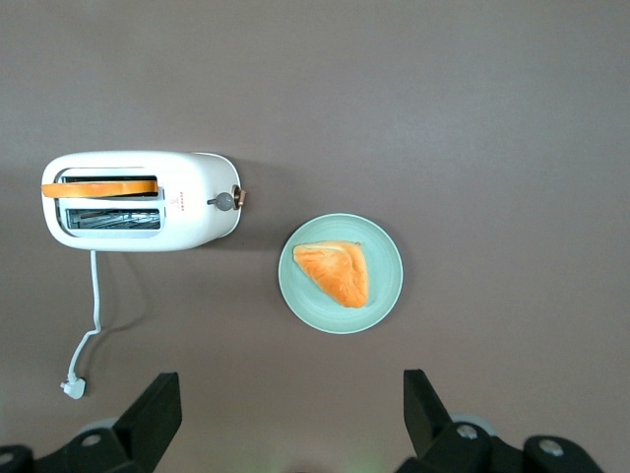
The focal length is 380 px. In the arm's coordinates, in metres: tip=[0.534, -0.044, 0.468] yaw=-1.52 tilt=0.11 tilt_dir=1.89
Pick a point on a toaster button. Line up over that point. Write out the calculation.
Toaster button: pixel (226, 200)
Where the gripper would land: (344, 224)
Offset right in the image ≈ -0.148 m
Offset up in the image ≈ 0.049 m
Image right, in the arm's axes = (cos(yaw), sin(yaw)) = (cos(-1.52), sin(-1.52)) = (0.051, -0.999)
Image up, in the arm's axes = (-sin(yaw), cos(yaw)) = (0.999, 0.051)
Move = offset right × image right + offset up × image up = -0.148 × (0.051, -0.999) + 0.049 × (0.999, 0.051) = (0.041, 0.150) m
Goal = tip + move = (0.534, -0.044) + (0.041, 0.150) = (0.575, 0.106) m
Distance to move = √(0.041² + 0.150²) = 0.156 m
Lined up before the move (within 0.02 m)? 0.156 ≥ 0.02, so no
